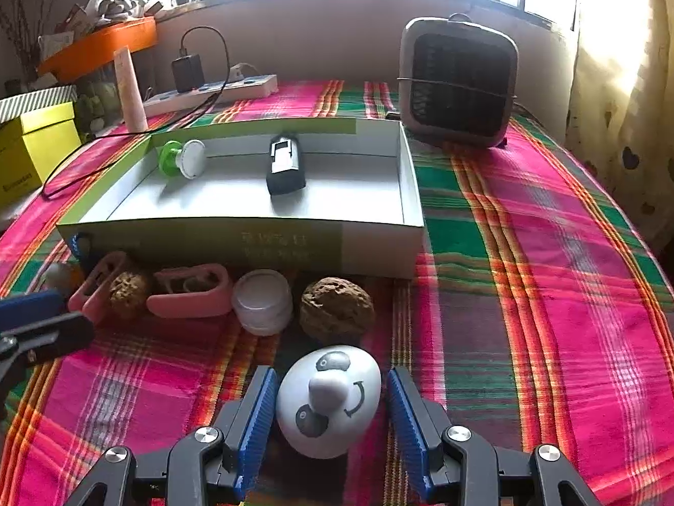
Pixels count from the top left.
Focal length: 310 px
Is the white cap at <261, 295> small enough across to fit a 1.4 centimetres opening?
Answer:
no
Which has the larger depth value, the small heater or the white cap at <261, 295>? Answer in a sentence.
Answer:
Between the small heater and the white cap at <261, 295>, the more distant from the lens is the small heater.
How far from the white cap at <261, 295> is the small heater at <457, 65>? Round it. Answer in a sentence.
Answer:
A string stretched from the small heater at <457, 65> to the white cap at <261, 295> would measure 27 centimetres.
